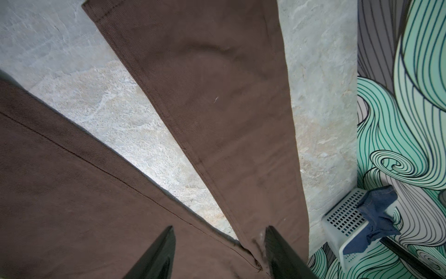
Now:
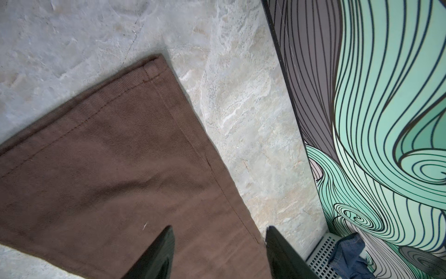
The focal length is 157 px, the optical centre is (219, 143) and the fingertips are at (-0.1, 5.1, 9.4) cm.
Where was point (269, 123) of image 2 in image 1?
[332, 31]
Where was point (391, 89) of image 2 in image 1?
out of view
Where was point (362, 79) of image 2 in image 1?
out of view
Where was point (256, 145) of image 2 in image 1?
[316, 52]
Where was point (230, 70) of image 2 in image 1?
out of view
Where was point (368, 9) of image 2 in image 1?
out of view
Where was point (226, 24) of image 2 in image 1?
out of view
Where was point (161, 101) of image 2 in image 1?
out of view
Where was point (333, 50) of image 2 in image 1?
out of view
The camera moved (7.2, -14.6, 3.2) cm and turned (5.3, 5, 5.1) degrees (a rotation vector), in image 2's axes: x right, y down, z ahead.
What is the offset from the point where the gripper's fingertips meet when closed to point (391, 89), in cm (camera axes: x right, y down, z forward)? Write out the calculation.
Match in image 1: out of view, so can't triangulate
Depth ~ 19.8 cm
Right of the camera ~ 21.8 cm
Down from the camera ~ -6.4 cm
Offset = (right, down, depth) - fingertips = (21.8, -6.4, 19.8) - (-0.1, 5.1, 9.4) = (21.9, -11.5, 10.4) cm
If I closed now, would that point be between the fingertips? no
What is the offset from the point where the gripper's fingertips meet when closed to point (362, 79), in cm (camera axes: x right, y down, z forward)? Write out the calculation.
Match in image 1: out of view, so can't triangulate
Depth ~ 21.3 cm
Right of the camera ~ 19.5 cm
Down from the camera ~ -8.2 cm
Offset = (right, down, depth) - fingertips = (19.5, -8.2, 21.3) - (-0.1, 5.1, 9.4) = (19.6, -13.3, 11.9) cm
If I closed now, would that point be between the fingertips? no
